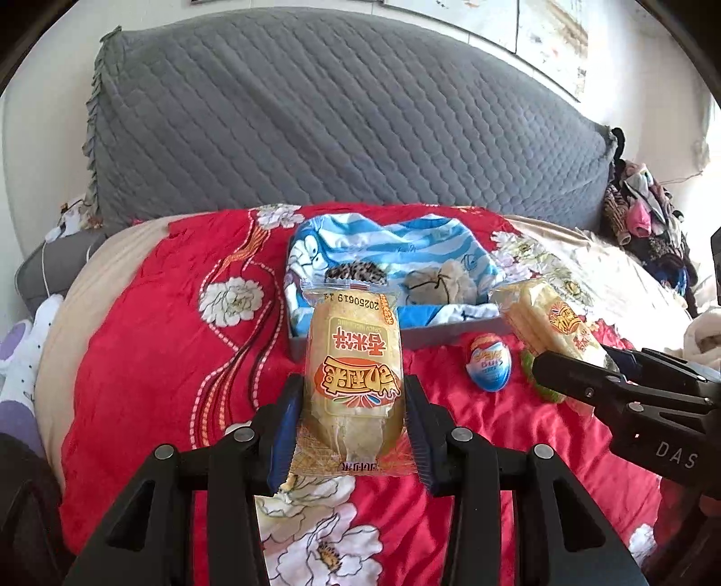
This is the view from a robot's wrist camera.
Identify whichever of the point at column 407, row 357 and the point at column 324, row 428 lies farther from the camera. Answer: the point at column 407, row 357
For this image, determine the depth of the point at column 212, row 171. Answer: 54.1 centimeters
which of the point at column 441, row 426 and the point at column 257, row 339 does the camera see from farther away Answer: the point at column 257, row 339
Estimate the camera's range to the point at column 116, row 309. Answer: 26.4 centimeters
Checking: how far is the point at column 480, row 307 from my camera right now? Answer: 30.2 centimeters
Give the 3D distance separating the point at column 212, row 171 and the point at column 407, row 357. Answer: 60.3 centimeters
